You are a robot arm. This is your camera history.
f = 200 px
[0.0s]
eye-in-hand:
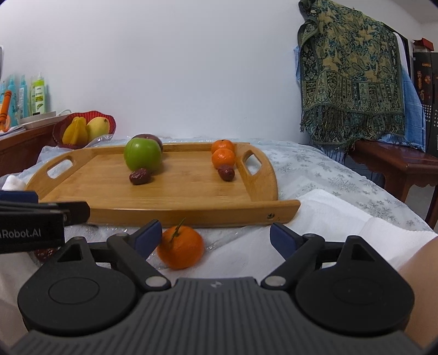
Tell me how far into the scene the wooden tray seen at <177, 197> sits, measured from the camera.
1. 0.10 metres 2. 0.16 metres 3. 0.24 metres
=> 3
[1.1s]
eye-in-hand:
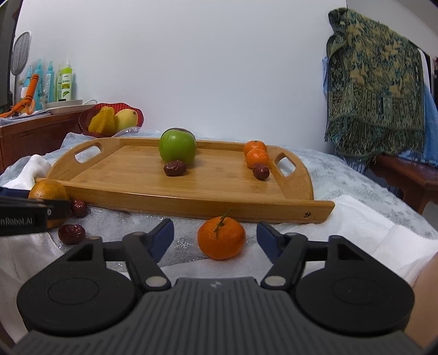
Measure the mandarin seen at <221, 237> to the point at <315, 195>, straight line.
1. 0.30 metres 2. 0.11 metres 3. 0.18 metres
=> 3
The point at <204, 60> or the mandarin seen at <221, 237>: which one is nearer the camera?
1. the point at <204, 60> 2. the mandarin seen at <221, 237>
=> 2
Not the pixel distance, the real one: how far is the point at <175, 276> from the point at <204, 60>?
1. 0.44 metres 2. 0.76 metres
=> 2
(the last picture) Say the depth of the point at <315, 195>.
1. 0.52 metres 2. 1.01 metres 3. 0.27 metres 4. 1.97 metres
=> 3
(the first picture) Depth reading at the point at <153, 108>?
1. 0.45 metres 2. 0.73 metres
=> 2
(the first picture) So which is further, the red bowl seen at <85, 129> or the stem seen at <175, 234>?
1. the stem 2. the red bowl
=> 2
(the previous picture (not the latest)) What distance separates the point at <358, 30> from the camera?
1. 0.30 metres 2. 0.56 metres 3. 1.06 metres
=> 2
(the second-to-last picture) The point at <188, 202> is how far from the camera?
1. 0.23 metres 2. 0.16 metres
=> 1
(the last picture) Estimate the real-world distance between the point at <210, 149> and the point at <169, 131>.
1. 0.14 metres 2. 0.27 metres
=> 1
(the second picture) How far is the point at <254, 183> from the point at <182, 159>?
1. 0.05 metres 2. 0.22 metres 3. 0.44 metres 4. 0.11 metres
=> 4
